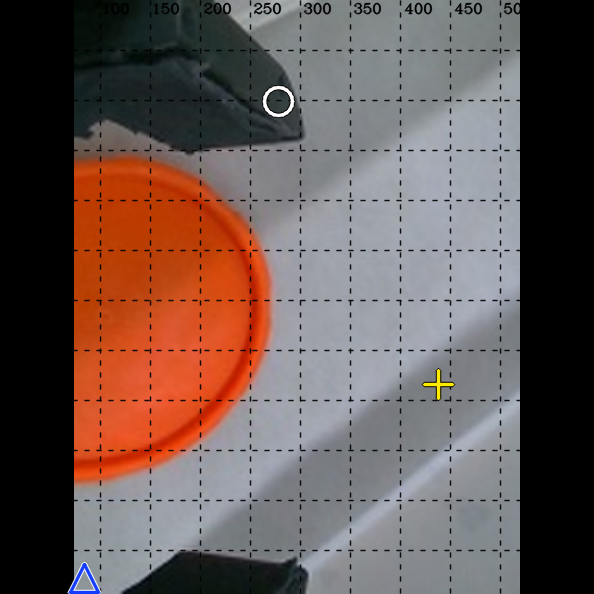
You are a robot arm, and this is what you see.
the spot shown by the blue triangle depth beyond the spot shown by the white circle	22.0 centimetres
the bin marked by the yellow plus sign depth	36.5 centimetres
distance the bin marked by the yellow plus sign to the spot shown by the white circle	30.0 centimetres
